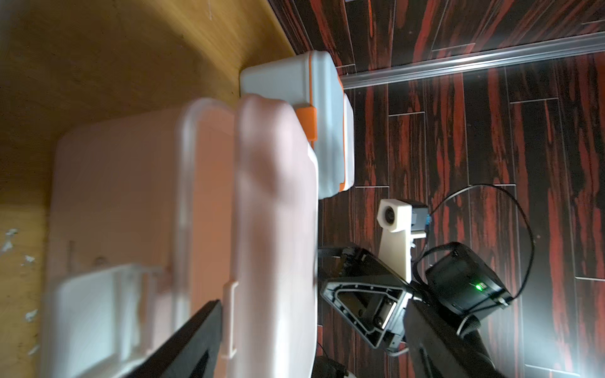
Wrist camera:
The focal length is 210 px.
In the real scene, point (306, 120) and point (294, 196) are separated by 21.2cm, point to point.
In the real scene, point (373, 13) and point (215, 75) are separated by 42.0cm, point to point.
In the real scene, point (409, 257) and point (264, 251) are separated by 18.5cm, point to point.
Comparing how far point (381, 80) and point (294, 196) are from the camera, the nearer is point (294, 196).
Comparing point (264, 251) and point (373, 13), the more distant object is point (373, 13).
Measured from the camera, the closer of point (215, 75) and point (409, 257) is point (409, 257).
The camera's distance to point (306, 120) comes out to 31.5cm.
